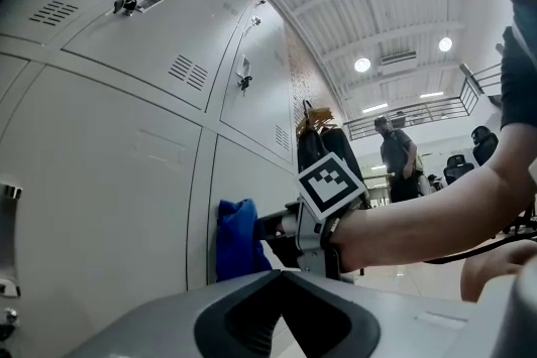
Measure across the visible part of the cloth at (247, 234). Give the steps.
Physical span ≈ 6.9 cm
Edges: (216, 241), (264, 231)
Apparent span = √((264 − 216)² + (241 − 231)²) = 49 px
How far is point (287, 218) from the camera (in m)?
0.195
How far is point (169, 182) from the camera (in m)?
0.173
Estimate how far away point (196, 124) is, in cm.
21.2
